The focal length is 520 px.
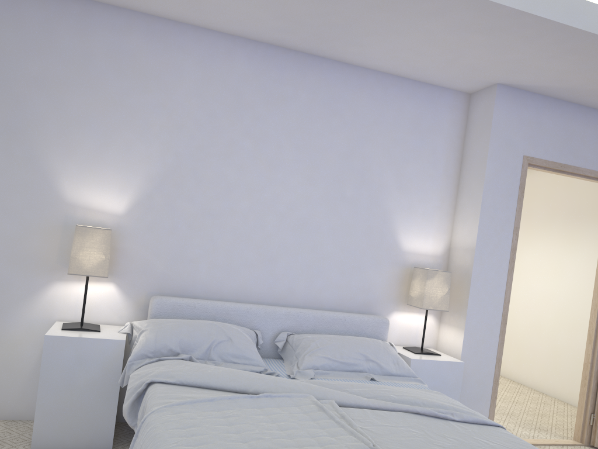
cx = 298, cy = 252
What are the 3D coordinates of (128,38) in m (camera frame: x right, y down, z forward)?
(-1.03, -1.28, 3.11)

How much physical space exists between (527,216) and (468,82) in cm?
301

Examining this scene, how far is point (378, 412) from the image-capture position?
230 centimetres

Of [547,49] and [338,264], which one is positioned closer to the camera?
[547,49]

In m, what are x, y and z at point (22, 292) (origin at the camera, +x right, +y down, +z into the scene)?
(-1.61, 0.23, 3.01)

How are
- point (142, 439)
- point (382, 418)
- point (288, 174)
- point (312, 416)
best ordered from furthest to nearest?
point (288, 174), point (382, 418), point (312, 416), point (142, 439)

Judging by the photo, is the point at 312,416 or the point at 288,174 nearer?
the point at 312,416

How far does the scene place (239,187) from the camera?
11.0 feet

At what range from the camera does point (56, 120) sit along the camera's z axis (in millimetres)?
3016

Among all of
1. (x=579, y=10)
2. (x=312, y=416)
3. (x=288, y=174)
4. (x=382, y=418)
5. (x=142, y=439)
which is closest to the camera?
(x=142, y=439)

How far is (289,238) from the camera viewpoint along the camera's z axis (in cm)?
347

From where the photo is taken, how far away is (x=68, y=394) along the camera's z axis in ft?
8.93

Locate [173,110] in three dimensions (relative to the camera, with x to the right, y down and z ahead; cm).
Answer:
(-78, -88, 321)

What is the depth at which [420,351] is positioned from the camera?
3.54m

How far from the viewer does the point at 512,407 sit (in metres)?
4.76

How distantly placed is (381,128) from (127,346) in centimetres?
223

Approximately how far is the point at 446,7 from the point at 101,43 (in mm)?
1969

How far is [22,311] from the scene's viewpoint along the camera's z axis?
3013mm

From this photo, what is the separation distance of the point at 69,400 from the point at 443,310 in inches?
93.3

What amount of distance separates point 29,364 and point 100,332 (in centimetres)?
53

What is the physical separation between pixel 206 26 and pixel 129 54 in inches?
19.7

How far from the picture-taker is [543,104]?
12.0ft
